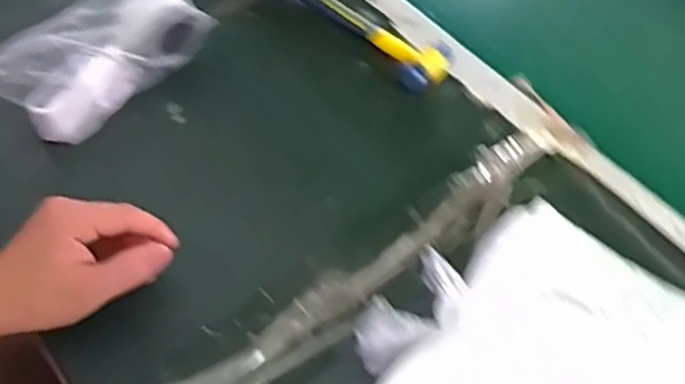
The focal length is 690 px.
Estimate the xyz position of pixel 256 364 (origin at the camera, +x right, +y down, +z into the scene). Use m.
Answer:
(-0.057, 0.113, 0.468)

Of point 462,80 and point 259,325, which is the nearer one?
point 259,325

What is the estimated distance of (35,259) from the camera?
0.434 metres

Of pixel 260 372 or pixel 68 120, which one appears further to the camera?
pixel 68 120

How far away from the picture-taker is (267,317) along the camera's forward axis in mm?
485

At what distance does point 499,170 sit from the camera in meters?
0.571

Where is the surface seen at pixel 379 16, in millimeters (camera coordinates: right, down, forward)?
(37, -175, 677)

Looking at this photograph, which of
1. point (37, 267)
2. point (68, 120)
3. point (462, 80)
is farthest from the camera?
point (462, 80)

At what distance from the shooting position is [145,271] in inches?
18.01

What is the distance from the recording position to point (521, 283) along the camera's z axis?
1.480 ft

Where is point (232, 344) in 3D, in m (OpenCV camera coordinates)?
(-0.075, 0.102, 0.475)

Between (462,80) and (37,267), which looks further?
(462,80)

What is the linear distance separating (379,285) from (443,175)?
114 millimetres

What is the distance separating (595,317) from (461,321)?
81 mm

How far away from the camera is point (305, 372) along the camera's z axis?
469 millimetres

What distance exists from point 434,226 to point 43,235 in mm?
278

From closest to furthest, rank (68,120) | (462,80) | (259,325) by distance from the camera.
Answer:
(259,325) → (68,120) → (462,80)

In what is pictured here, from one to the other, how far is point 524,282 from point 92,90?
35.6 centimetres

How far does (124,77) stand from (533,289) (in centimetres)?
35.5

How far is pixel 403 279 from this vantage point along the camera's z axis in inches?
19.89

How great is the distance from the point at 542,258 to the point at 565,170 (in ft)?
0.426

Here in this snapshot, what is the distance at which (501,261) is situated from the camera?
464 mm

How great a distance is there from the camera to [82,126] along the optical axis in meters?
0.552
